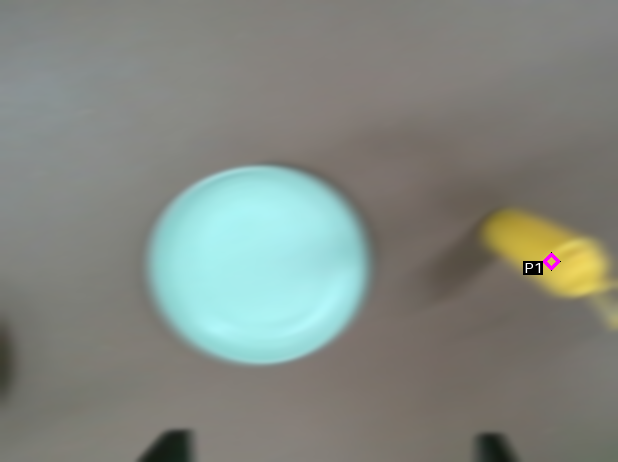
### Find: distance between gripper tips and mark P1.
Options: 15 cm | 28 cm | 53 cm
28 cm

